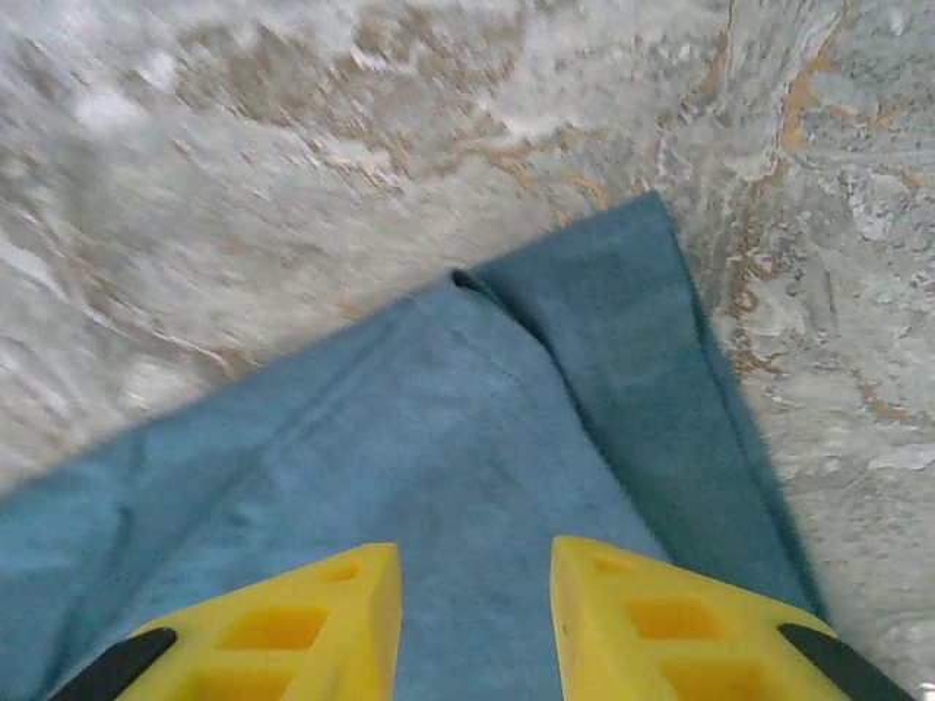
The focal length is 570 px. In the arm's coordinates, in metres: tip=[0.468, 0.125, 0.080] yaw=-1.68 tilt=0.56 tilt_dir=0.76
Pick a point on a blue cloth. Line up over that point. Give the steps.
Blue cloth: pixel (547, 395)
Where the gripper would land: (574, 466)
Error right in the picture ≈ -0.007 m
Error up in the picture ≈ 0.018 m
Picture right, in the arm's axes = (cos(yaw), sin(yaw)) = (cos(-1.68), sin(-1.68)) = (-0.109, -0.994)
Picture up, in the arm's axes = (-sin(yaw), cos(yaw)) = (0.994, -0.109)
Move = error right × picture right + error up × picture up = -0.007 × (-0.109, -0.994) + 0.018 × (0.994, -0.109) = (0.019, 0.005) m
Target = tip + move = (0.468, 0.125) + (0.019, 0.005) = (0.487, 0.130) m
Distance to move = √(0.019² + 0.005²) = 0.01965 m
Lined up before moving (within 0.02 m)? 0.01965 < 0.02, so yes
